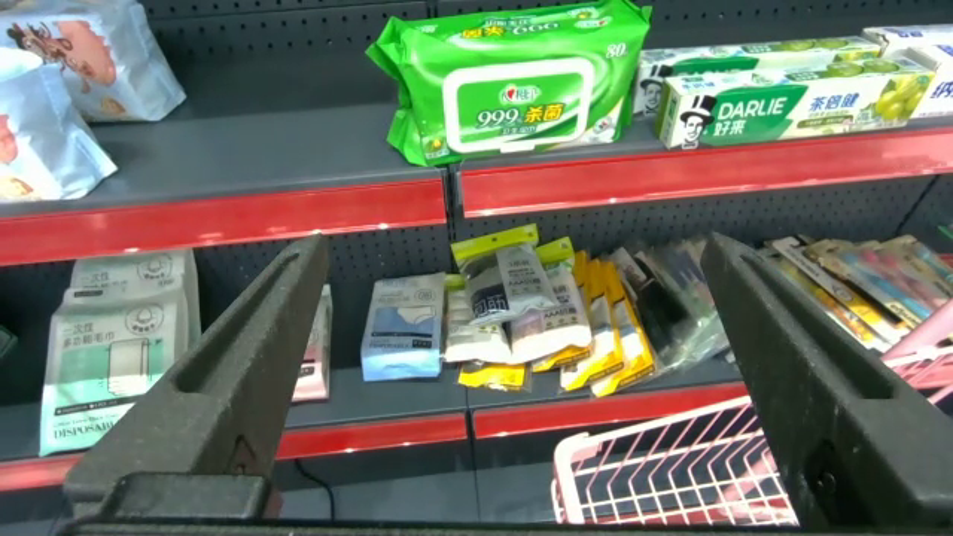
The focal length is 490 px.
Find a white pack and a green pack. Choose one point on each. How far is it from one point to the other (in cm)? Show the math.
White pack: at (54, 161), depth ~ 39.4 cm
Green pack: at (725, 109), depth ~ 41.1 cm
Difference in the image plane ~ 55.1 cm
Depth difference = 41.1 - 39.4 = 1.7 cm
Straight-line distance = sqrt(difference in the image plane**2 + depth difference**2) = sqrt(55.1**2 + 1.7**2) = 55.1 cm
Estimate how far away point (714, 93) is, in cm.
40.2
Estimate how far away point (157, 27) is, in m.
0.584
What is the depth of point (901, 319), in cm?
76.9
